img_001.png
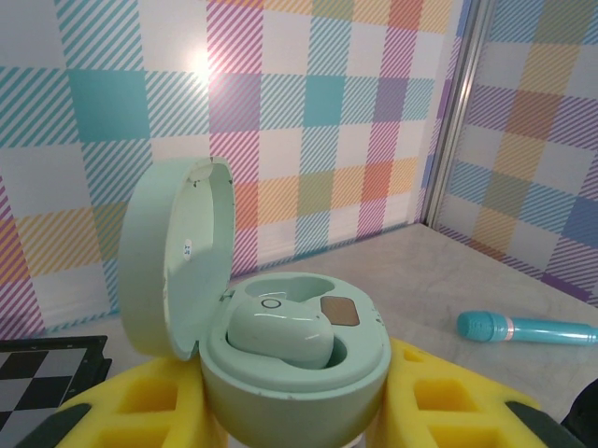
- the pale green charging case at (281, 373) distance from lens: 2.4 in
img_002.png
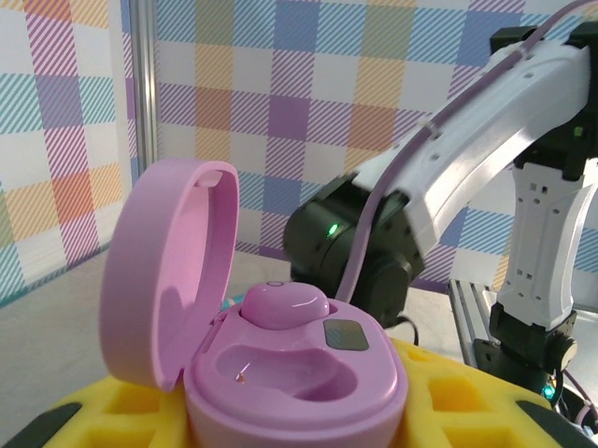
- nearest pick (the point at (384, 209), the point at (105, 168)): the point at (384, 209)
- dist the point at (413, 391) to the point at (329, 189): 7.5 in
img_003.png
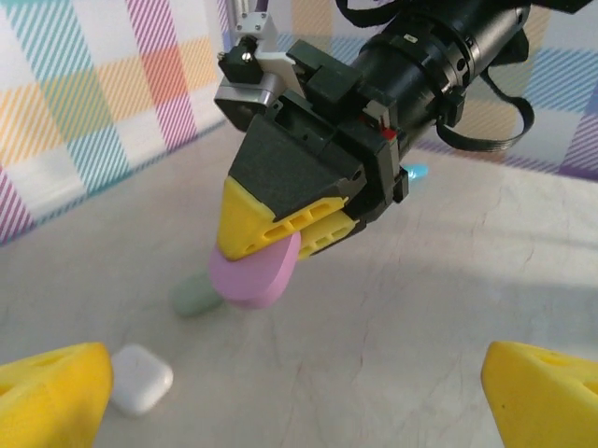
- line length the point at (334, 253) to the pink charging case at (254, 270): 10.4 in
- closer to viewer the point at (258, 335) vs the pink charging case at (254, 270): the pink charging case at (254, 270)
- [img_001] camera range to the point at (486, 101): 32.1 in
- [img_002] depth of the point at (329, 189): 9.8 in
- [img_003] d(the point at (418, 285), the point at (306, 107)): 10.7 in
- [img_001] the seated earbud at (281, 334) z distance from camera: 2.6 in
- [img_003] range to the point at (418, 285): 15.4 in
